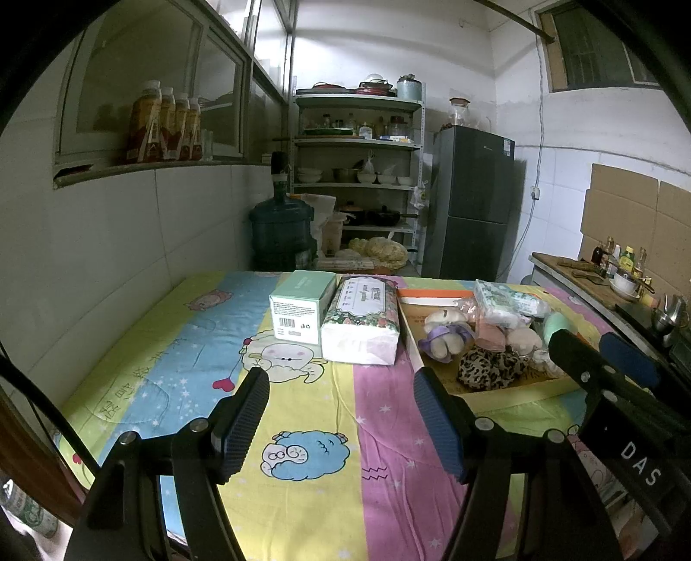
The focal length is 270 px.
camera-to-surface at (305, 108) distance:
1824 millimeters
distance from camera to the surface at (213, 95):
682 millimeters
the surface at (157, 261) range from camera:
443 millimeters
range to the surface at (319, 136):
1708 millimeters
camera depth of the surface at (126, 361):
273 millimeters
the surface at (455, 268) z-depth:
2014 millimeters
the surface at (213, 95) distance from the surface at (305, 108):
1446 millimeters
